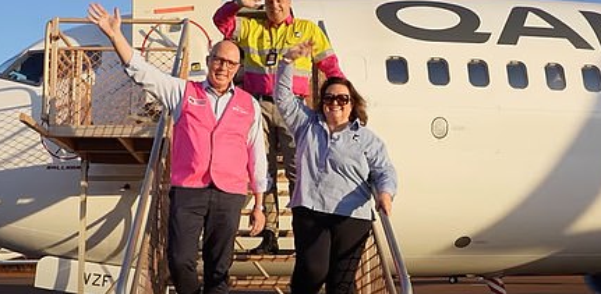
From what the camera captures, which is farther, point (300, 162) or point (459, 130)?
point (459, 130)

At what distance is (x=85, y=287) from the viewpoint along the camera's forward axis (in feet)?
27.9

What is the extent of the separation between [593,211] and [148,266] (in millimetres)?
6128

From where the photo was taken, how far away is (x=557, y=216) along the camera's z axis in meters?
9.95

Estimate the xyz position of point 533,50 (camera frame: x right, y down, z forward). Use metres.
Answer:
(2.63, -1.09, 10.23)

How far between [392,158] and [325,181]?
14.1ft

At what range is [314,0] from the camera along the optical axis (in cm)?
1037

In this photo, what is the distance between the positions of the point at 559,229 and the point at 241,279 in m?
4.80

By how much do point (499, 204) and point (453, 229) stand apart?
1.88 feet

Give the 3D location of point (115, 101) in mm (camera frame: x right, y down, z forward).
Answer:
(-1875, -465, 9041)

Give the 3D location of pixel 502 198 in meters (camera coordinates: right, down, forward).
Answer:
(2.17, 0.55, 9.71)

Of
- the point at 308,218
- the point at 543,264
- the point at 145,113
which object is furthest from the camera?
the point at 543,264

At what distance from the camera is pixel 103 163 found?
8.94m

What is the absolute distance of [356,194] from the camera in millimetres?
5186

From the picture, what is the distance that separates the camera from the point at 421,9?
10.5 metres

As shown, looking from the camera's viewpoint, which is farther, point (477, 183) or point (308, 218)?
point (477, 183)

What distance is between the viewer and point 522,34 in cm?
1040

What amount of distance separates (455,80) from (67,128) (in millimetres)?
4276

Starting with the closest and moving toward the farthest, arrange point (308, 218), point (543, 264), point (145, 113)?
1. point (308, 218)
2. point (145, 113)
3. point (543, 264)

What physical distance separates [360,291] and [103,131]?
2.65 m

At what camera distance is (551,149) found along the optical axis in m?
9.83

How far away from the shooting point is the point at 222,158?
5069 mm

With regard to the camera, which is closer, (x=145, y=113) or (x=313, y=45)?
(x=313, y=45)
